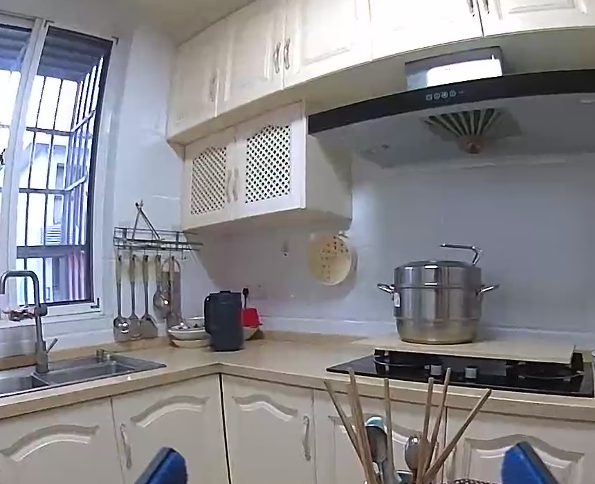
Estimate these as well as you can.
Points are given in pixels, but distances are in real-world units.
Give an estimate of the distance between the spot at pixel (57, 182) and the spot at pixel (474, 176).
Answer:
Somewhere around 171.3 centimeters.
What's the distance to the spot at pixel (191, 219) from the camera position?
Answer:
Looks like 197.6 centimeters.
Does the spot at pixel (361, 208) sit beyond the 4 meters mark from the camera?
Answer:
no
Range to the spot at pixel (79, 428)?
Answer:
Close to 97.9 centimeters.
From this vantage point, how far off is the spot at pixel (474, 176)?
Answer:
Approximately 147.9 centimeters.
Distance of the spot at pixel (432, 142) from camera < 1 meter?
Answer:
no
